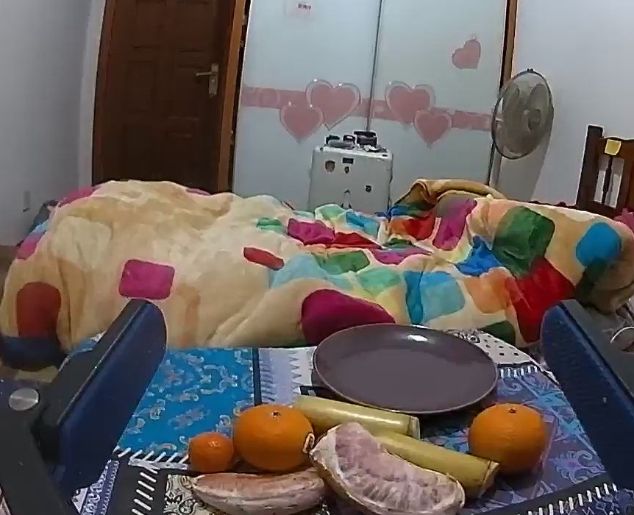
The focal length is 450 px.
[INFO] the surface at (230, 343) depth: 26.2 in.
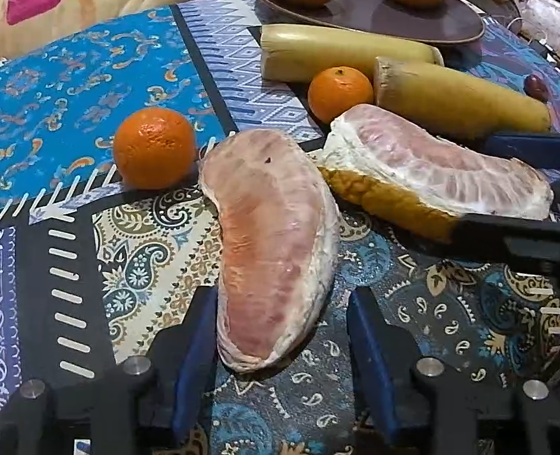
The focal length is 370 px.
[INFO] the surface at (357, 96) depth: 6.5 in.
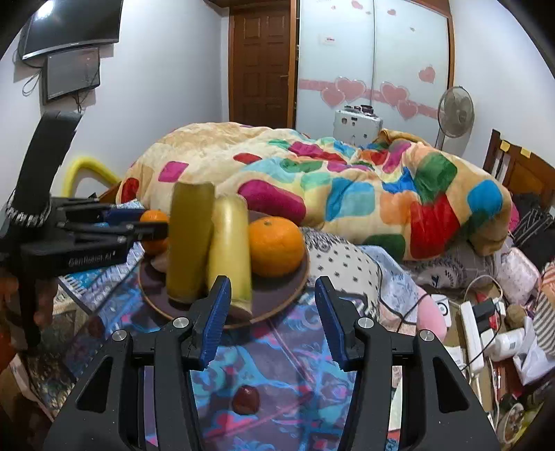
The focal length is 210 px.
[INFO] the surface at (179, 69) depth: 58.1 in.
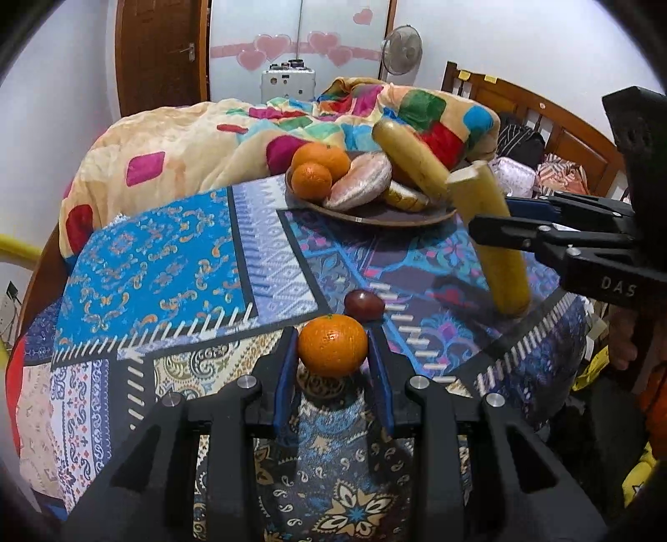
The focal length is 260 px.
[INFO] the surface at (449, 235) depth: 9.4 in.
